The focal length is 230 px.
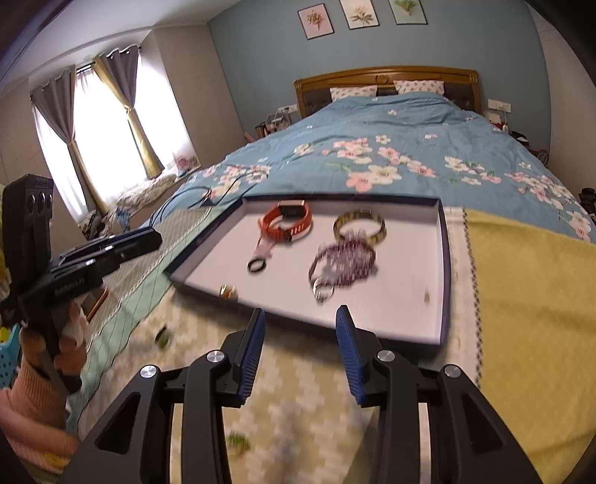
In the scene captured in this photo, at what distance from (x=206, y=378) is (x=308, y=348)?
0.386 ft

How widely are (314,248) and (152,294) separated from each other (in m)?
0.231

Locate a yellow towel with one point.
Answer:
(522, 298)

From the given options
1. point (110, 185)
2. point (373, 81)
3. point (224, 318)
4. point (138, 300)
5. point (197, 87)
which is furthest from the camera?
point (197, 87)

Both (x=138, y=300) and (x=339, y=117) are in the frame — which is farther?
(x=339, y=117)

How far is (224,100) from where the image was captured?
2.221m

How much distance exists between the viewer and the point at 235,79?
2.093m

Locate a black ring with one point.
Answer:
[256,265]

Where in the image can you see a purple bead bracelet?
(343,262)

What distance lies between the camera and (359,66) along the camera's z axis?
1.516 meters

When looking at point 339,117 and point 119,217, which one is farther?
point 119,217

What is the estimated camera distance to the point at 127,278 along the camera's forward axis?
0.324 meters

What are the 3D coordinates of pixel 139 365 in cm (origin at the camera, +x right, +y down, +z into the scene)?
(-17.3, 11.5, 18.2)

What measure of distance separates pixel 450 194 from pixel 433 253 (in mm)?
302

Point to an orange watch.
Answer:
[287,221]

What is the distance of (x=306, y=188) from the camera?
52.5cm

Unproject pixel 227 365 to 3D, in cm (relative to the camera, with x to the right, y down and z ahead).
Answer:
(-2.6, 3.9, 7.4)

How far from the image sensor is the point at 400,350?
0.134 m

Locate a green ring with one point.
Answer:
[162,337]

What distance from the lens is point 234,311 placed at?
0.206 m

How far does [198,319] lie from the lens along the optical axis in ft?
0.717

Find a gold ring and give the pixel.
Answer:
[228,292]

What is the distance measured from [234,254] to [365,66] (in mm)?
2245
